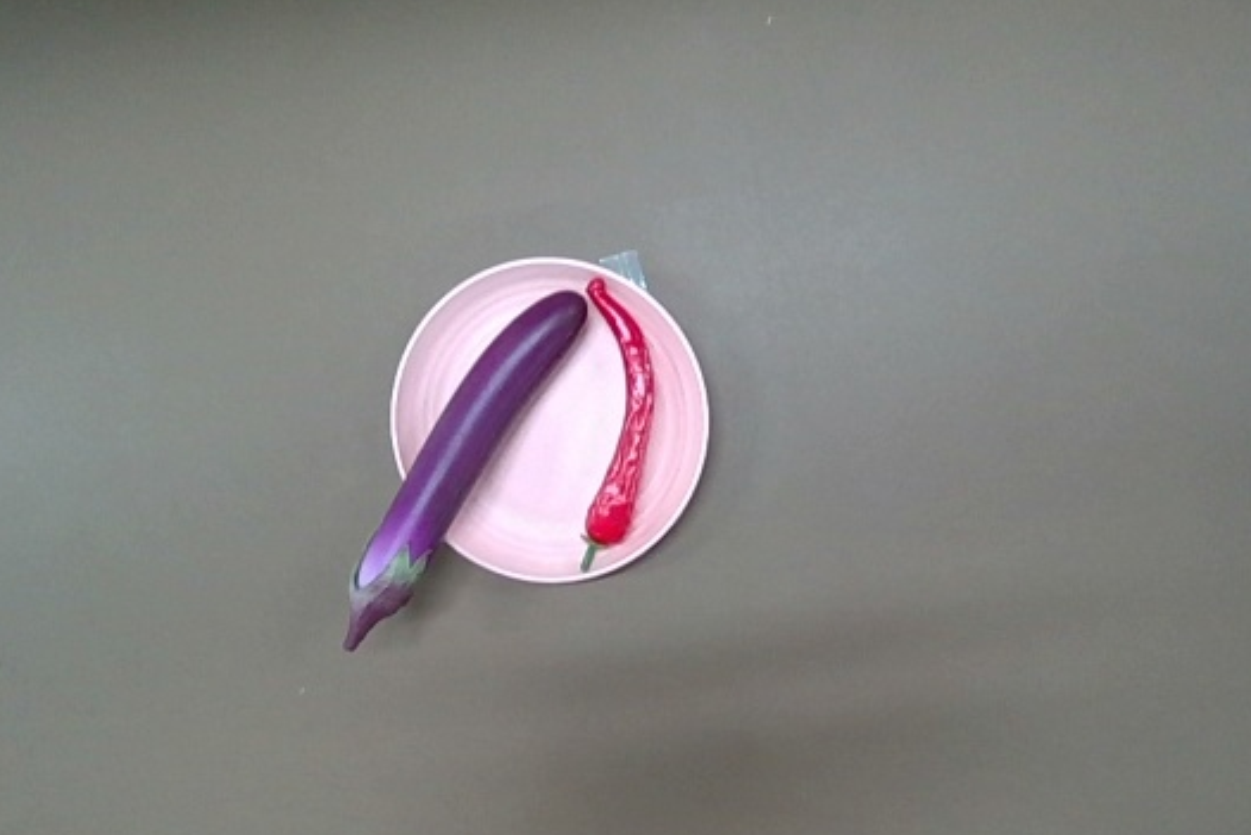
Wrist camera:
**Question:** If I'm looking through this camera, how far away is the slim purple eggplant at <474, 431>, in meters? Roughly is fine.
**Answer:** 0.55m

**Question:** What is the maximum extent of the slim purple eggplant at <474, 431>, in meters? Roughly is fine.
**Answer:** 0.23m

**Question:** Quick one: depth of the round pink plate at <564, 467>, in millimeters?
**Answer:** 584mm

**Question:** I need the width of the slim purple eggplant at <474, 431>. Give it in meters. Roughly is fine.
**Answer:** 0.04m

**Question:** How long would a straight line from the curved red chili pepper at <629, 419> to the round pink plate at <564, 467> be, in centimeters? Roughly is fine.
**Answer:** 5cm

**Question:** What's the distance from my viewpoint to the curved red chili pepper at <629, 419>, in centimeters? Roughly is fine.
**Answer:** 57cm

